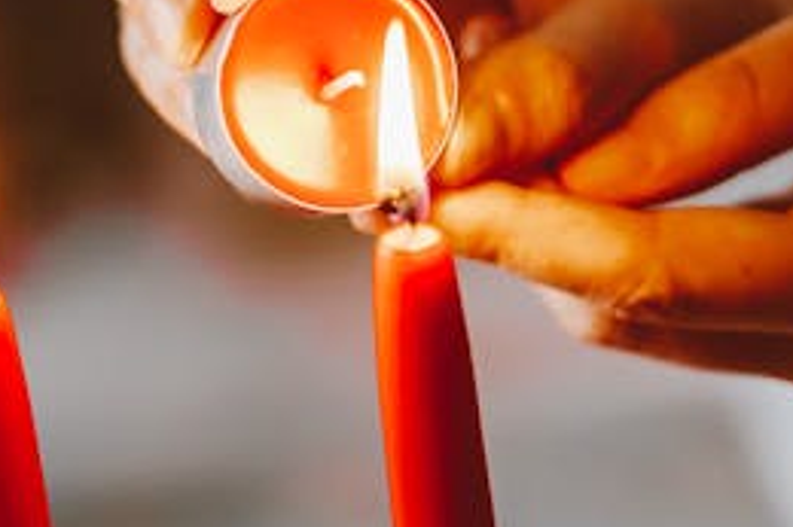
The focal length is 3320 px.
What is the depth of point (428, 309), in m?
0.407
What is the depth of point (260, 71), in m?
0.493
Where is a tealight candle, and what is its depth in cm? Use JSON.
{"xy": [318, 86], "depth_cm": 49.8}
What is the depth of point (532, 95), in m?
0.523
